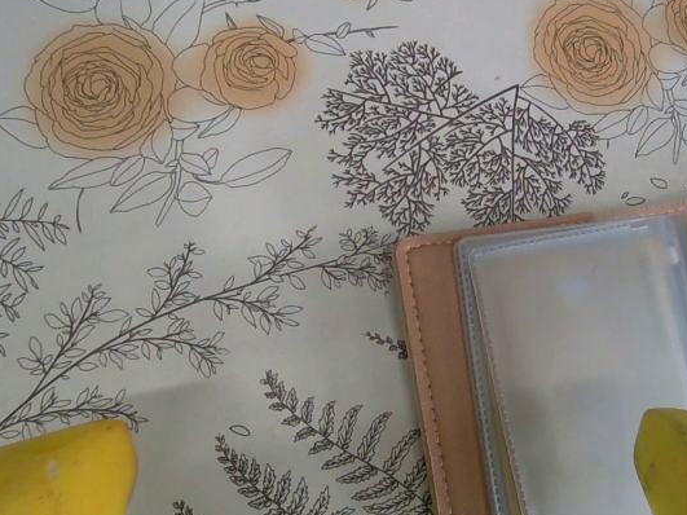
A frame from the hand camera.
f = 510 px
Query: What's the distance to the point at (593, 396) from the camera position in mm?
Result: Approx. 133 mm
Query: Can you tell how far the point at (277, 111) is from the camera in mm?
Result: Approx. 145 mm
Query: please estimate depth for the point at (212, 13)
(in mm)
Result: Approx. 149 mm
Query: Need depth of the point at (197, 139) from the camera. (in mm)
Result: Approx. 143 mm
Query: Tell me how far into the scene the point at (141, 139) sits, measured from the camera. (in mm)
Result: Approx. 142 mm
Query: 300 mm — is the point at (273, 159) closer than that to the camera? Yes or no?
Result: Yes
